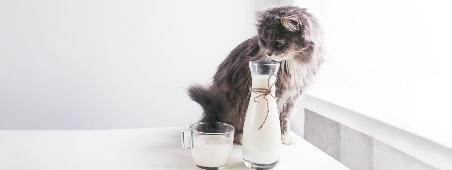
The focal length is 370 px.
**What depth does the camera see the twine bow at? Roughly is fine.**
around 76 cm

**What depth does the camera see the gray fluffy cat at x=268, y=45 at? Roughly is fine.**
around 84 cm

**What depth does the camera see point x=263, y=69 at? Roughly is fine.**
around 76 cm

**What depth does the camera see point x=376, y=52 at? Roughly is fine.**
around 121 cm

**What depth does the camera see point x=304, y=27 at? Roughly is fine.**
around 81 cm

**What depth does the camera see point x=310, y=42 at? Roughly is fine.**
around 83 cm

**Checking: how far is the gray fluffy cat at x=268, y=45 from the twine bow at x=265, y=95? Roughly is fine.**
around 14 cm

